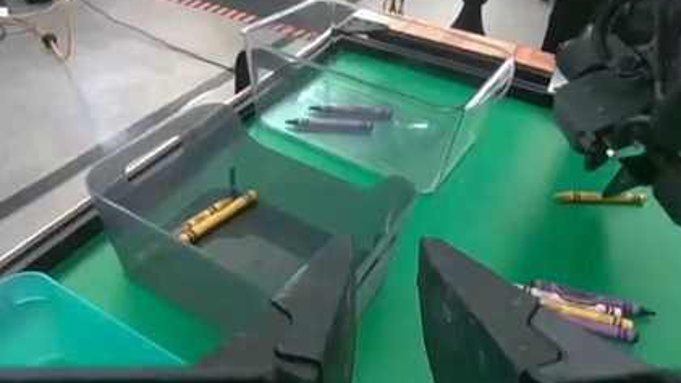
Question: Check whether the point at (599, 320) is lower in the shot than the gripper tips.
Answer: Yes.

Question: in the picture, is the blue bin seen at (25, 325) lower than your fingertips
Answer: Yes.

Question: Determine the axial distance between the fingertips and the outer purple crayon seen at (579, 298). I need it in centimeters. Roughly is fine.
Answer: Around 24 centimeters forward.

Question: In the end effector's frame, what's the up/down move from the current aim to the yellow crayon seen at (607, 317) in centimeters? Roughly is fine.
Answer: The yellow crayon seen at (607, 317) is 18 centimeters down.

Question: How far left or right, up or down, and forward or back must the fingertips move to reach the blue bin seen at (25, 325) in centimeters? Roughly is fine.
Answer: 20 centimeters left, 14 centimeters down and 16 centimeters forward to reach the blue bin.

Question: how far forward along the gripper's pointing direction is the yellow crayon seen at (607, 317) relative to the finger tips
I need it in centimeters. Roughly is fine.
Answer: It's 22 centimeters.

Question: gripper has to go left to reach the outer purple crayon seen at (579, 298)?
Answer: no

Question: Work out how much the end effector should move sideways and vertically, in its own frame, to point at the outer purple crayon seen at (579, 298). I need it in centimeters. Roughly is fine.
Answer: The in-plane displacement from the gripper axis to the outer purple crayon seen at (579, 298) amounts to 17 centimeters right and 17 centimeters down.

